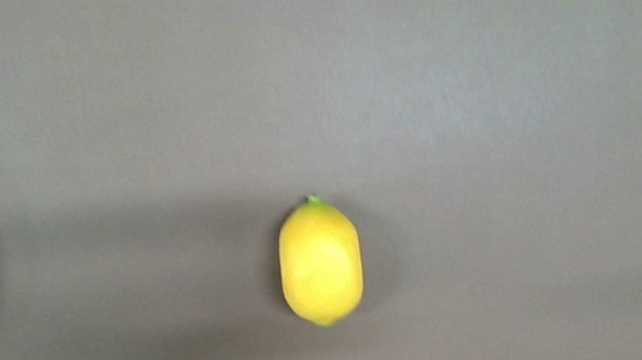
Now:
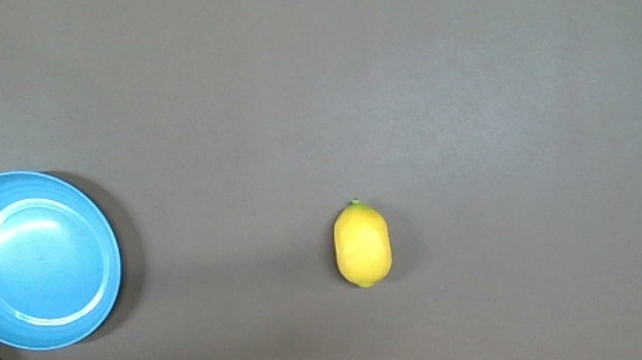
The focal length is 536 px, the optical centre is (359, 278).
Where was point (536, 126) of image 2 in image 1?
[575, 104]
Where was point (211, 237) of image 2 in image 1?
[96, 239]
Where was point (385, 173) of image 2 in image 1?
[359, 158]
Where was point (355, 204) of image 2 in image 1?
[313, 204]
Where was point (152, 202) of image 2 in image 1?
[3, 181]
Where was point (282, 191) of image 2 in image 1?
[204, 175]
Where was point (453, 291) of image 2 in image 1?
[444, 329]
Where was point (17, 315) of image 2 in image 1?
out of view
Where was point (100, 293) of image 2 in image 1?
out of view
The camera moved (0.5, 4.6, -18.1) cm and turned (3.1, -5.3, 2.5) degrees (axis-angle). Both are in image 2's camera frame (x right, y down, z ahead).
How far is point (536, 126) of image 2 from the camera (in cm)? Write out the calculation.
Match in image 1: (575, 104)
Lens distortion: small
Corrected for the turn = (575, 104) rotated by (-3.1, 5.3, -2.5) degrees = (623, 118)
Disparity in x = 623 − 536 = 87 px
Pixels from centre = 623 − 359 = 264 px
Depth = (focal length × move right − pixels from centre × move ahead) / disparity = (536 × 0.5 − 264 × (-18.1)) / 87 = (268 − (-4778.4)) / 87 = 5046.4 / 87 = 58.0 cm
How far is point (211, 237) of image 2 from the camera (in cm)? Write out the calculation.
Match in image 1: (96, 239)
Lens distortion: small
Corrected for the turn = (96, 239) rotated by (-3.1, 5.3, -2.5) degrees = (155, 279)
Disparity in x = 155 − 211 = -56 px
Pixels from centre = 155 − 359 = -204 px
Depth = (focal length × move right − pixels from centre × move ahead) / disparity = (536 × 0.5 − (-204) × (-18.1)) / (-56) = (268 − 3692.4) / (-56) = -3424.4 / (-56) = 61.1 cm
